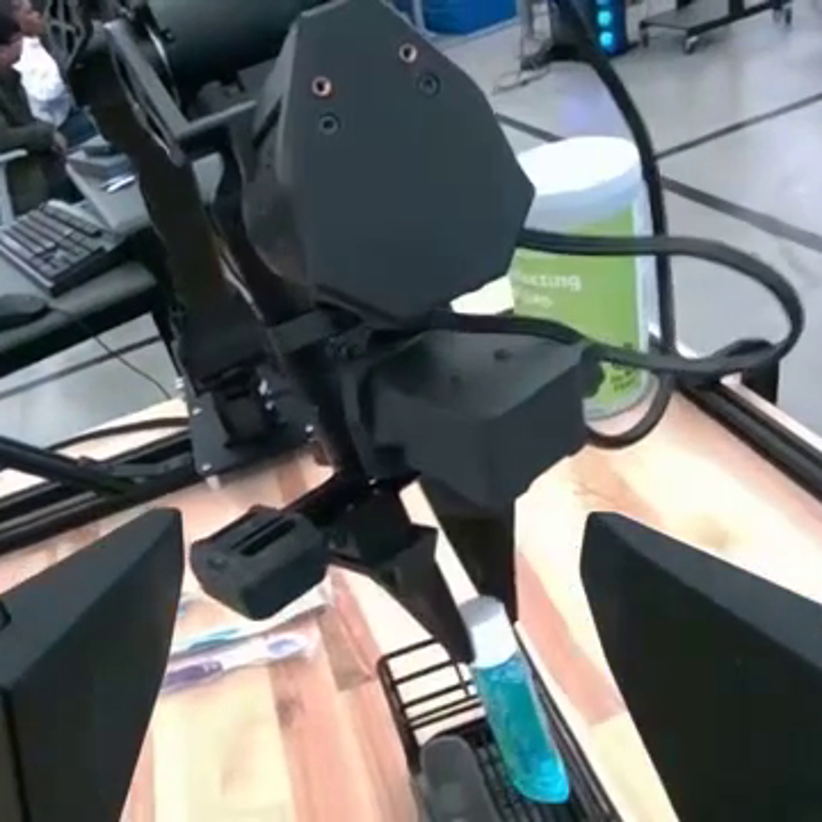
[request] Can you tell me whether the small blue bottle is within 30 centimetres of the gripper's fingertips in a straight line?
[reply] yes
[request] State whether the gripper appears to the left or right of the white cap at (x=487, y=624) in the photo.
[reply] left
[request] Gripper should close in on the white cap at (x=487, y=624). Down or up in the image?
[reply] down
